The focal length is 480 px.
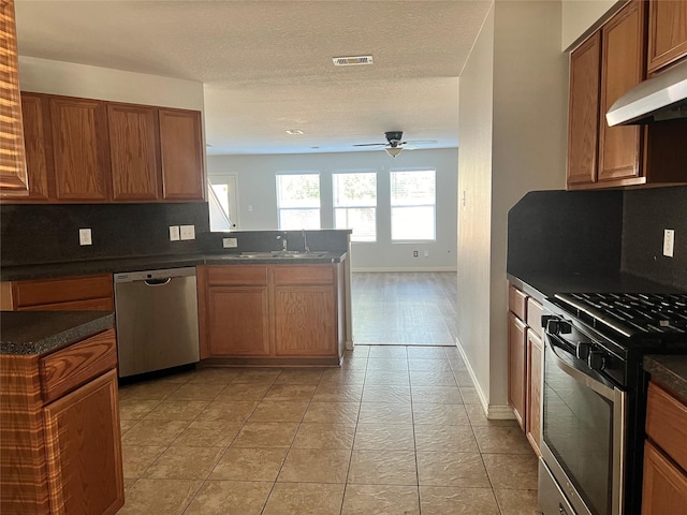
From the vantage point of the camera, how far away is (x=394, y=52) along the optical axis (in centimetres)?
338

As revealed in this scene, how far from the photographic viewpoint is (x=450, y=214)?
912cm

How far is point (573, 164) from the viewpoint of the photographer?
2543 millimetres

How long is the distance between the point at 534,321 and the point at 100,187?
310 centimetres

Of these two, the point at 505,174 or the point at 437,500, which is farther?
the point at 505,174

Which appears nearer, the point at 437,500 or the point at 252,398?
the point at 437,500

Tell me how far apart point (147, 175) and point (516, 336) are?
2910mm

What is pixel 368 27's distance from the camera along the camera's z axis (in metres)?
2.91

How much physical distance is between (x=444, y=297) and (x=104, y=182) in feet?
14.8

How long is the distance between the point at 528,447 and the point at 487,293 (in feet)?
2.83

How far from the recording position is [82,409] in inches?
66.1

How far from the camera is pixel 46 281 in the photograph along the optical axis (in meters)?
3.12

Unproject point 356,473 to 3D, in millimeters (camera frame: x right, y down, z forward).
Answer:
(64, 1034, 2297)

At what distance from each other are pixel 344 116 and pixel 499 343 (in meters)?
3.70

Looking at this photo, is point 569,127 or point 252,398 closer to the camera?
point 569,127

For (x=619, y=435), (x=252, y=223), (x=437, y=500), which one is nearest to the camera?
(x=619, y=435)

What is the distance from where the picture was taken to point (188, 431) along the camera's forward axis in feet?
9.09

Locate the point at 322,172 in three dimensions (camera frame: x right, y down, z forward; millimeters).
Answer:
(-404, -1649, 9281)

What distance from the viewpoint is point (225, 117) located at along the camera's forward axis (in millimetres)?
5578

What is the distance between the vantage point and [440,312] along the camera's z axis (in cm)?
569

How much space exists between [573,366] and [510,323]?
1.07 meters

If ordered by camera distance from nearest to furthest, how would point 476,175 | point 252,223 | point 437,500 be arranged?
point 437,500 → point 476,175 → point 252,223

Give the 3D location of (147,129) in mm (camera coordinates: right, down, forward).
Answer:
(-1520, -995, 3727)
